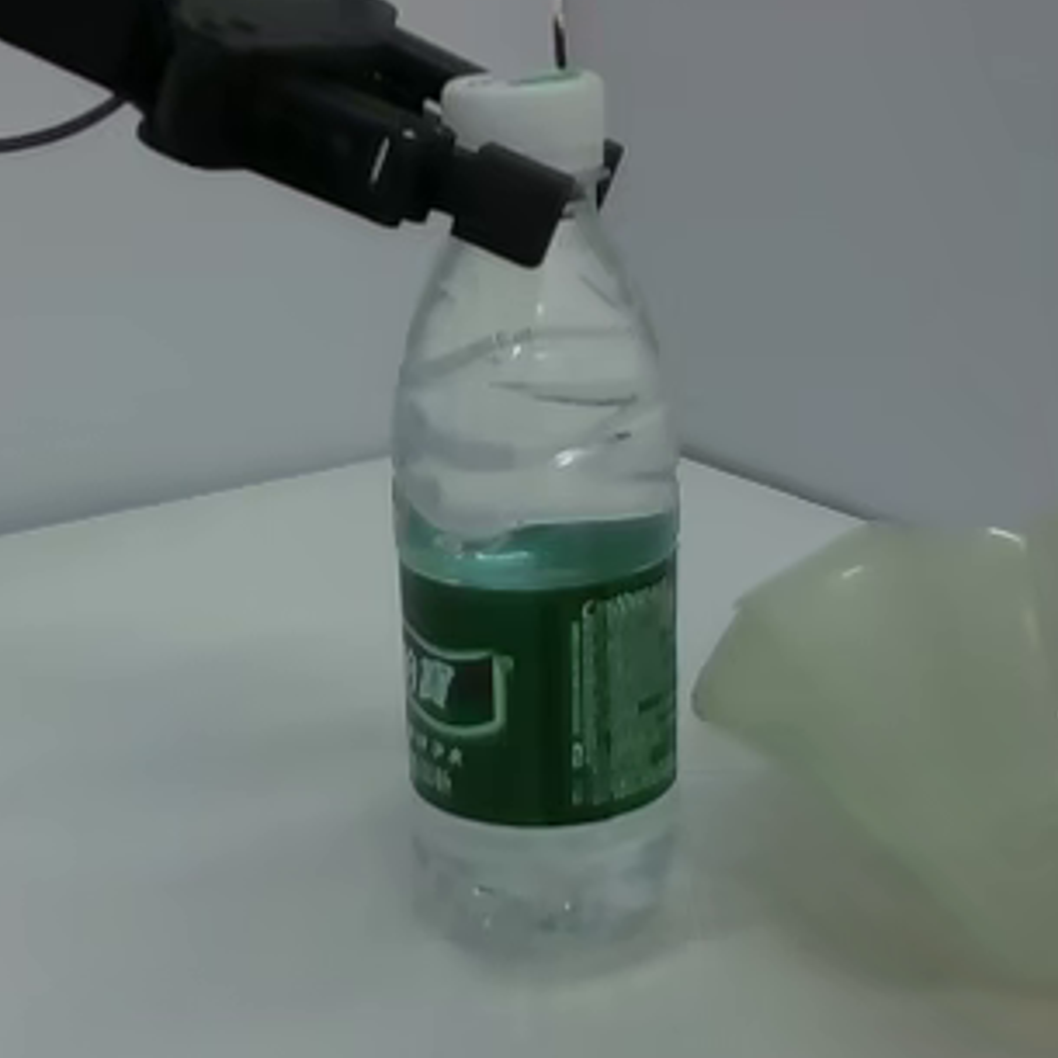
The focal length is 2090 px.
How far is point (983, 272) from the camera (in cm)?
66.6
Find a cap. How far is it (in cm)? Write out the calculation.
Pixel: (549, 119)
Opposite edges: (445, 121), (605, 121)
Size in pixels = 605 - 445 = 160 px
Actual size ≈ 3.2 cm
Distance = focal length · actual size / size in pixels = 2090 · 3.2 / 160 = 41.8 cm
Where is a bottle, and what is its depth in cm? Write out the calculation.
Pixel: (535, 449)
Opposite edges: (537, 81), (537, 966)
Size in pixels = 966 - 81 = 885 px
Actual size ≈ 18.9 cm
Distance = focal length · actual size / size in pixels = 2090 · 18.9 / 885 = 44.6 cm
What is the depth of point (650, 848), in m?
0.46
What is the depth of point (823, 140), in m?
0.73
